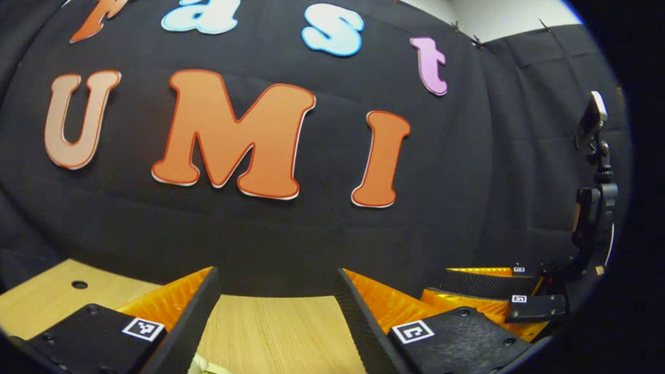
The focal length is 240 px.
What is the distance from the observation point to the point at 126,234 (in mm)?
489

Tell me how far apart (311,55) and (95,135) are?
68.7cm

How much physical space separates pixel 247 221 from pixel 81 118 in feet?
2.072

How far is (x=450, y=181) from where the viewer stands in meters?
0.822

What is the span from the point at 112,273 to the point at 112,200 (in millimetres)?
329

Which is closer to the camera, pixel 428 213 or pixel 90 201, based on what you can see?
pixel 90 201

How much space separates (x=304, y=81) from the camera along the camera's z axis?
22.97 inches

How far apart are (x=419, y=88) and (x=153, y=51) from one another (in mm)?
855

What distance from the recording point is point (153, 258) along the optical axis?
0.533 meters

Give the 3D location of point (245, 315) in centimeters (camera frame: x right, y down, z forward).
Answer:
(-26.1, 49.9, 64.2)

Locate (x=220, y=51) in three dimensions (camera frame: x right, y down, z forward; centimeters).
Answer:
(-28.4, -42.2, 48.5)

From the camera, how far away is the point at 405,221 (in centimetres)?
78.0

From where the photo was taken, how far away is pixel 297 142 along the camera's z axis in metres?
0.610

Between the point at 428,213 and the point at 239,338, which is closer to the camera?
the point at 239,338

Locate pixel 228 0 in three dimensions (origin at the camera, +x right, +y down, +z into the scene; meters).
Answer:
(-0.278, -0.658, 0.452)

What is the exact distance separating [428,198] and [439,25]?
82.4 cm

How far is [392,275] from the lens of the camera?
0.815 metres

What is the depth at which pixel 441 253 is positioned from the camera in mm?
882

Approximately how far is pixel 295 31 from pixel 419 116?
1.639 ft

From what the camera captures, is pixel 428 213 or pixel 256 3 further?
pixel 428 213

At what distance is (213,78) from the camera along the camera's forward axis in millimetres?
489
